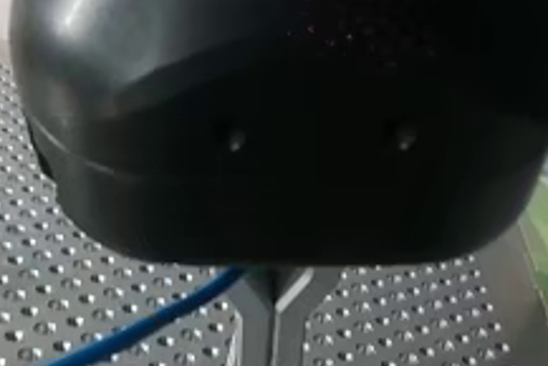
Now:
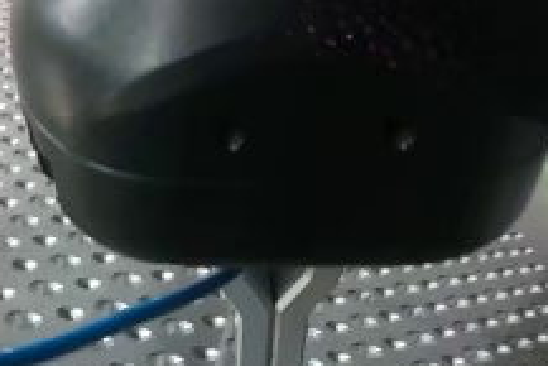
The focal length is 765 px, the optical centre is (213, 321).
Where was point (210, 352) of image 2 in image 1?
out of view
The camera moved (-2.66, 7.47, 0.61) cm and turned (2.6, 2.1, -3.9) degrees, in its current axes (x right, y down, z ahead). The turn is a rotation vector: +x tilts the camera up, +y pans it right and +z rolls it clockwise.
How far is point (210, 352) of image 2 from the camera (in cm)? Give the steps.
Same point in image 1: out of view, so can't triangulate
Estimated depth ≈ 22.0 cm
